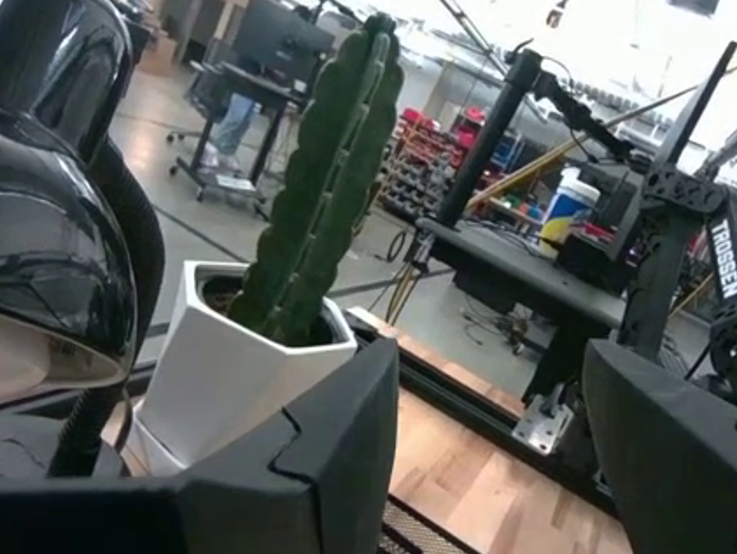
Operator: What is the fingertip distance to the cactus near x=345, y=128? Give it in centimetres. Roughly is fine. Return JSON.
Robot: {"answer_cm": 30}
